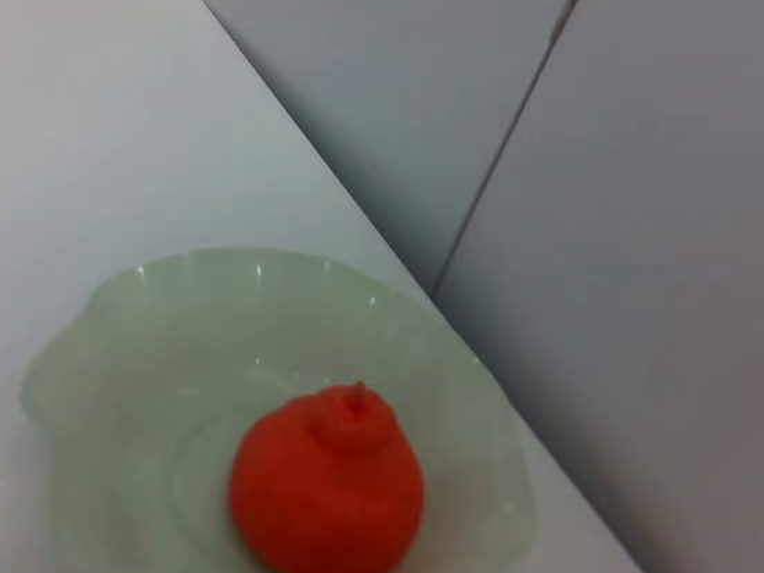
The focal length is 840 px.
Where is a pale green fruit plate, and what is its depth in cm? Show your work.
Position in the image: (193, 343)
Edges: (43, 428), (515, 428)
Span in the image = 515 − 43 = 472 px
Real span ≈ 21.5 cm
Distance = focal length × real span ÷ span in the image = 840 × 21.5 ÷ 472 = 38.3 cm
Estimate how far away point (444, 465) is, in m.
0.402
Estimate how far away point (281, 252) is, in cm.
44.0
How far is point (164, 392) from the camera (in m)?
0.402
